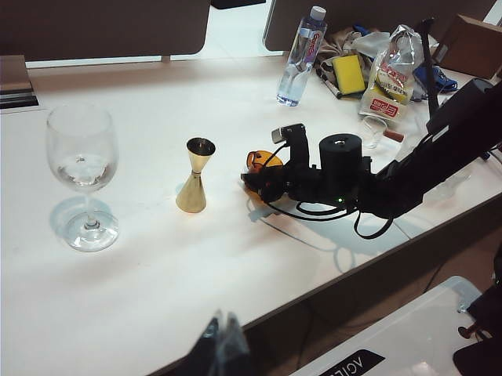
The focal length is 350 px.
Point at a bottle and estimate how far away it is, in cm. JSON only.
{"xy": [312, 27], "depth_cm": 80.1}
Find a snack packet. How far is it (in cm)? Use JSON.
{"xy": [386, 98], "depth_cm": 93.1}
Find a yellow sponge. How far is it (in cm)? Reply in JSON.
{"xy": [346, 66], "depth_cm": 101.7}
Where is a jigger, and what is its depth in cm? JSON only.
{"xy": [190, 200], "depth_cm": 59.3}
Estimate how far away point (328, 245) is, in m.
0.62
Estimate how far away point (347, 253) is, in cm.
62.0
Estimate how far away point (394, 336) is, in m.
0.54
